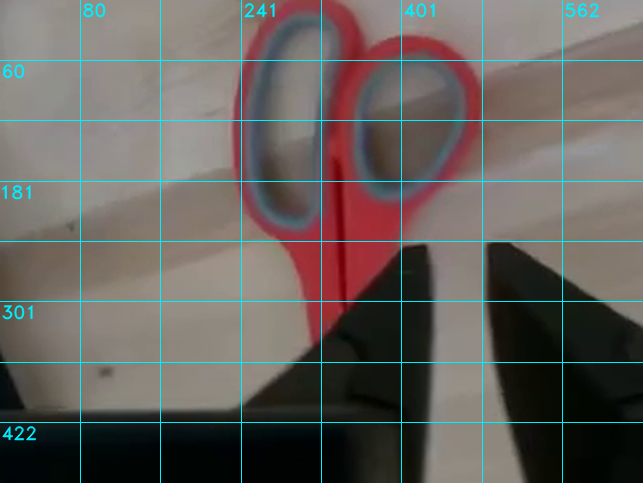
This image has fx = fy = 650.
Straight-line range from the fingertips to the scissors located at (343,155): ninety-two millimetres.
